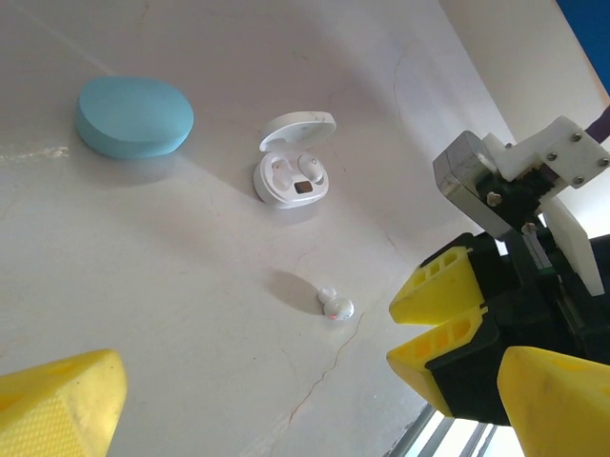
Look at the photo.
Imagine someone sliding the white charging case at pixel (294, 170) over to the pale blue oval case at pixel (134, 117). Right or left, in the image?
left
Is the pale blue oval case at pixel (134, 117) narrow enough to go between the gripper's fingers at their full opening of 0.039 m? Answer yes or no.
No
